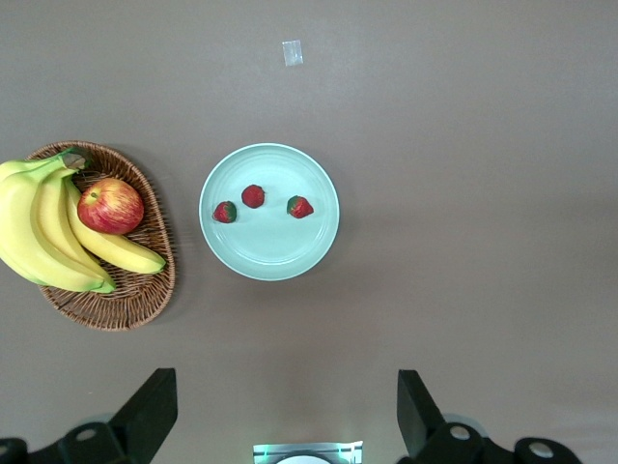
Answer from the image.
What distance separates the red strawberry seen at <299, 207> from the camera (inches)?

Somewhere near 20.3 in.

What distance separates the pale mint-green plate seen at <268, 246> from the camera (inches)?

Somewhere near 22.1 in.

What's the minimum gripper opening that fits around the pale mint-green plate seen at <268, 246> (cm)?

About 19.8 cm across.

